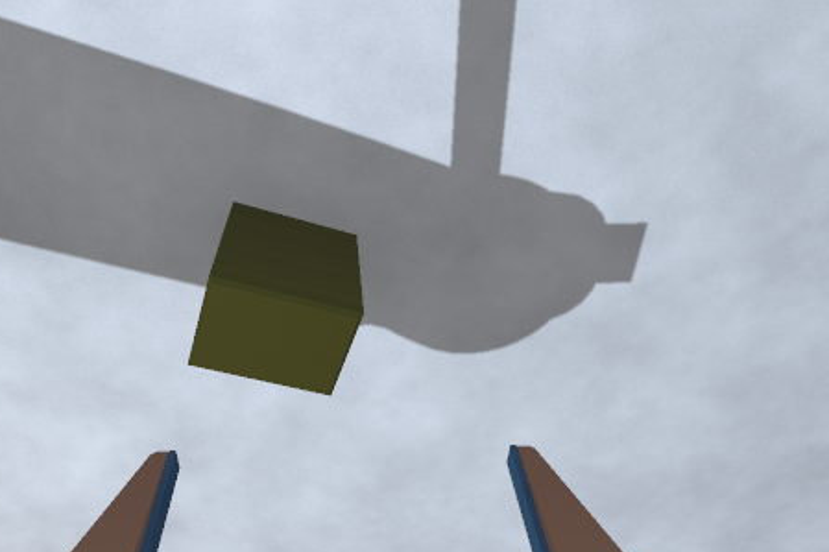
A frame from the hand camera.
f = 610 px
the block at x=279, y=301 offset left or right of the fingertips: Left: 19 millimeters.
left or right from the fingertips to point x=554, y=344: Right.
